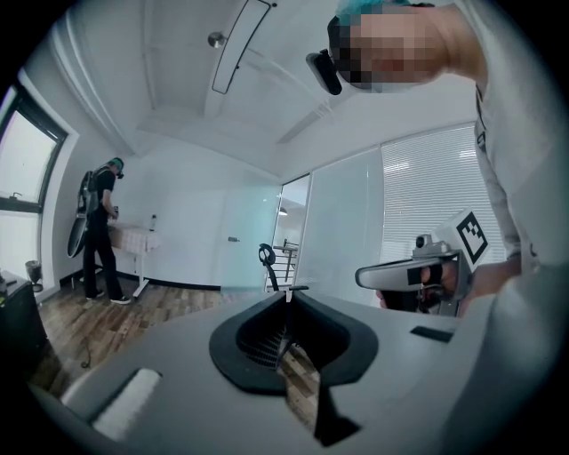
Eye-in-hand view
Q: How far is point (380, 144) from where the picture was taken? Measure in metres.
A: Approximately 1.209 m.
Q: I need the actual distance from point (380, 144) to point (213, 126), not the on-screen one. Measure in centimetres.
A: I'd say 292.2 cm.
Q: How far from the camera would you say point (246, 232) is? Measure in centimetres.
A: Depth: 253.7 cm.
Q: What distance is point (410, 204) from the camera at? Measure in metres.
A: About 0.940 m.
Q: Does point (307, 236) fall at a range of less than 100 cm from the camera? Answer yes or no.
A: No
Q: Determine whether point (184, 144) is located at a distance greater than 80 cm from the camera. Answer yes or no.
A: Yes
